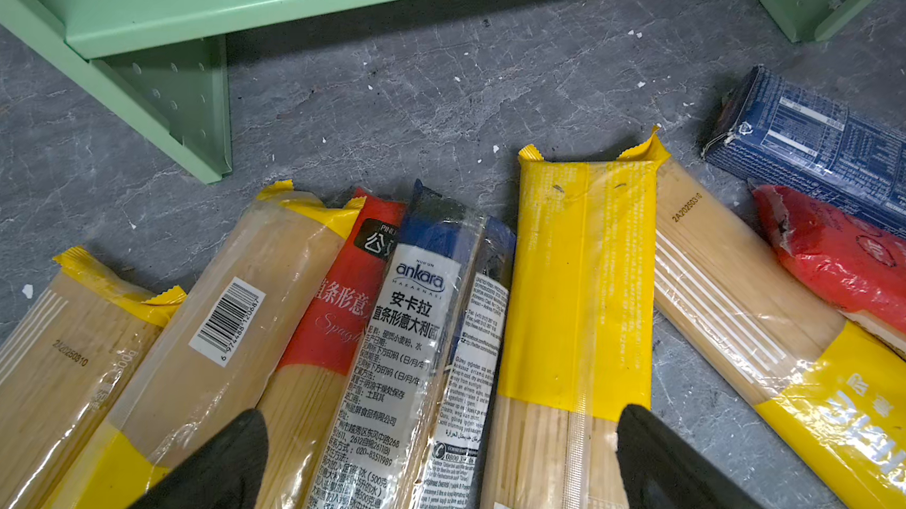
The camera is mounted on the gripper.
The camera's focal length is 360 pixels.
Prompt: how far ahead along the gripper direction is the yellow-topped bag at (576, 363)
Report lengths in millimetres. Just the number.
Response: 80

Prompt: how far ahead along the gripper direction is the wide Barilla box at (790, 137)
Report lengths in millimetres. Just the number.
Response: 178

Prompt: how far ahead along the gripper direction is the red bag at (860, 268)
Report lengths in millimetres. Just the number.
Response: 104

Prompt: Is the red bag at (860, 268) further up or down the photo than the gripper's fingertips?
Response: up

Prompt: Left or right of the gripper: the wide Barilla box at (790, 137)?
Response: right

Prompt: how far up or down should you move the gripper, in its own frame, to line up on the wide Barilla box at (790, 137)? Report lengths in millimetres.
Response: 31 up

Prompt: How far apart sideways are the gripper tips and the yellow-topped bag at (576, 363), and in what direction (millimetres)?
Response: 74 to the right

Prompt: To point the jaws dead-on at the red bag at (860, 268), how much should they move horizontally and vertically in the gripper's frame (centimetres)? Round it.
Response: 23 to the right, 2 down

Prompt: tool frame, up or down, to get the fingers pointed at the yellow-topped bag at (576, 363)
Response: down

